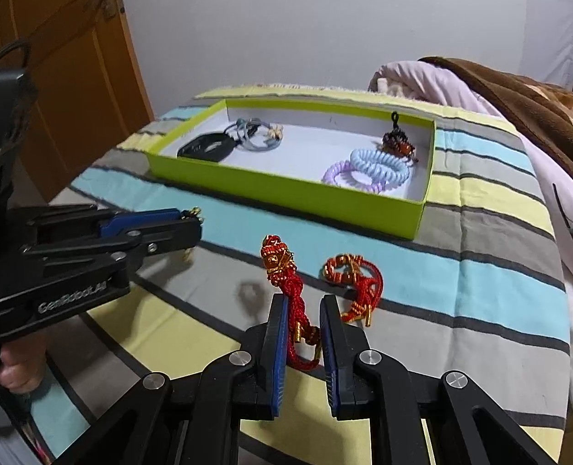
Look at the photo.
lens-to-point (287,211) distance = 9 inches
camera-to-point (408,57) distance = 43 inches
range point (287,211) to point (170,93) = 53 inches
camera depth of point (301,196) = 8 inches
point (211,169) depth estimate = 9 inches
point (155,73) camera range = 44 inches
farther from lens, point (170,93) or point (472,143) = point (170,93)
